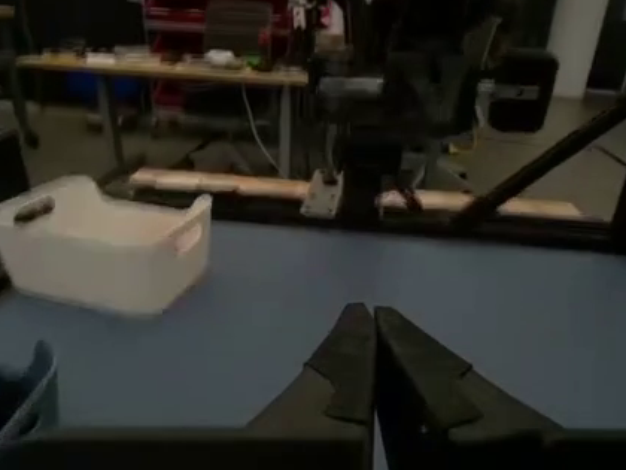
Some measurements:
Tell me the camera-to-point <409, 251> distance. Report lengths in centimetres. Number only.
61.8
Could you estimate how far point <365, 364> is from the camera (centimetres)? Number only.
7.5
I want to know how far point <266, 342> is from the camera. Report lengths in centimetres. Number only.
44.7
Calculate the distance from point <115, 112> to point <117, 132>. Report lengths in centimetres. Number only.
12.8
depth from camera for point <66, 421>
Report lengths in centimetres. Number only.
35.7
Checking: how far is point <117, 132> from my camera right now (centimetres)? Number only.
327.2
